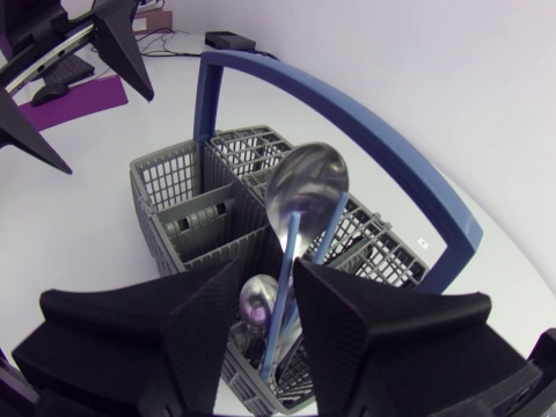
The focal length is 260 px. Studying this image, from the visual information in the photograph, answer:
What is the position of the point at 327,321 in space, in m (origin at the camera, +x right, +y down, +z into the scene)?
(0.014, 0.032, 0.068)

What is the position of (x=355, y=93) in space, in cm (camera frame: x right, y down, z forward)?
(22.3, -32.7, 68.0)

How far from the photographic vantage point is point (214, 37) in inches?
34.53

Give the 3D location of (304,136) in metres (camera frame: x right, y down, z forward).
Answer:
(0.052, -0.143, 0.509)

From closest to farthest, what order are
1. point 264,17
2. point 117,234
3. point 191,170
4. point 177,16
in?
point 191,170, point 117,234, point 264,17, point 177,16

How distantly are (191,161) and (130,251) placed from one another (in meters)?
0.132

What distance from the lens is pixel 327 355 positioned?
0.067 meters

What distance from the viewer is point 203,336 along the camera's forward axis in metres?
0.060

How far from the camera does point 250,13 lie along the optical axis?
34.84 inches

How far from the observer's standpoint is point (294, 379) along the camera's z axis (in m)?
0.202

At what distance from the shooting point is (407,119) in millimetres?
585

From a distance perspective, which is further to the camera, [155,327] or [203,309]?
[203,309]

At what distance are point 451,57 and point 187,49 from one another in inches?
36.66

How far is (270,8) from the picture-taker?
792mm

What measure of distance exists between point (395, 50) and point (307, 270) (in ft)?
2.188

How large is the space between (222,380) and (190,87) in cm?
63.6

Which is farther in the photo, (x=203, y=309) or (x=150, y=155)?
(x=150, y=155)

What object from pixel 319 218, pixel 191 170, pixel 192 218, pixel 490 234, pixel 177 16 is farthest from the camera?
pixel 177 16

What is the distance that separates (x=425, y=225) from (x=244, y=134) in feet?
1.091

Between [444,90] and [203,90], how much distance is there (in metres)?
0.556

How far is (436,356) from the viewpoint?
0.036 metres

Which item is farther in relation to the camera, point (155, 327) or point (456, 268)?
point (456, 268)

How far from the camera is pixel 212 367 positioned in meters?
0.069
